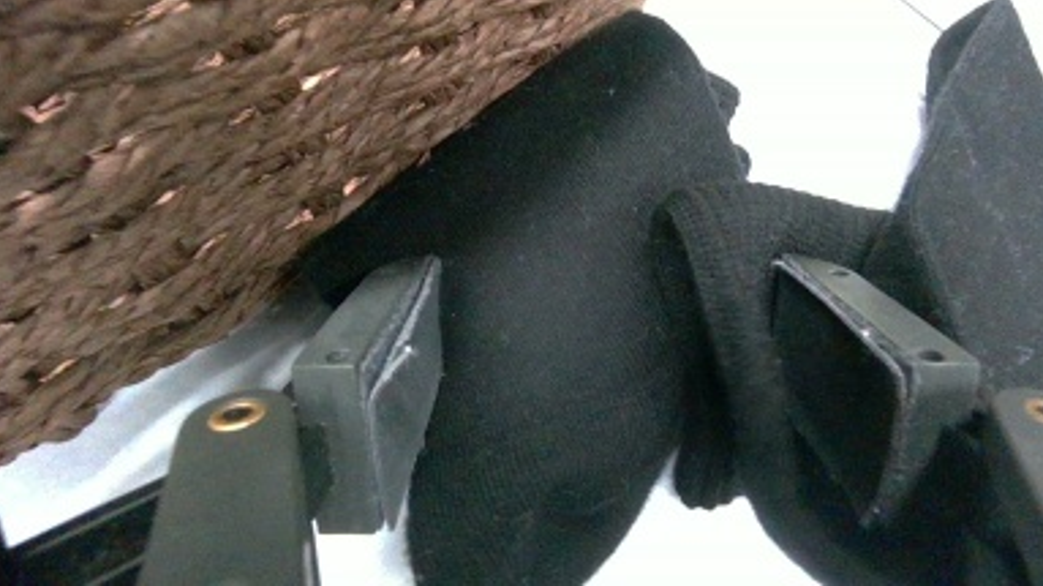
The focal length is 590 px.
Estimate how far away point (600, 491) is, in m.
0.089
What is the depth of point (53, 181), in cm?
6.6
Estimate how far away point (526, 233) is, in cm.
9.4
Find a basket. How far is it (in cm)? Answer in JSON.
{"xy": [224, 74], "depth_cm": 7.2}
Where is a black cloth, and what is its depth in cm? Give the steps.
Position in the image: (526, 203)
Opposite edges: (434, 154), (669, 454)
Apparent size = √((669 - 434)² + (454 - 154)²) = 381 px
True size ≈ 6.1 cm
Distance = focal length × true size / apparent size = 590 × 6.1 / 381 = 9.4 cm
